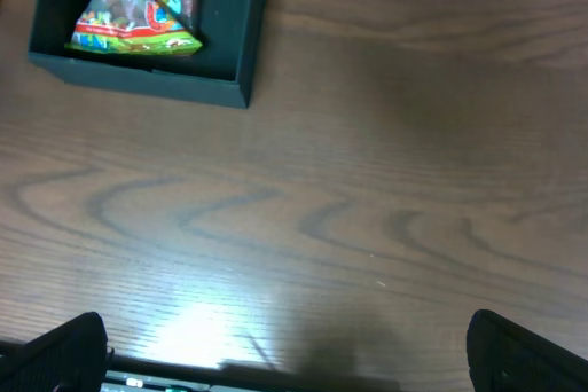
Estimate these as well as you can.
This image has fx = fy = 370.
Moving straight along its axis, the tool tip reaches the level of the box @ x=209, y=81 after 28.3 cm.
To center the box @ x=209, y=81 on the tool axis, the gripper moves 6.8 cm left and 3.2 cm up.
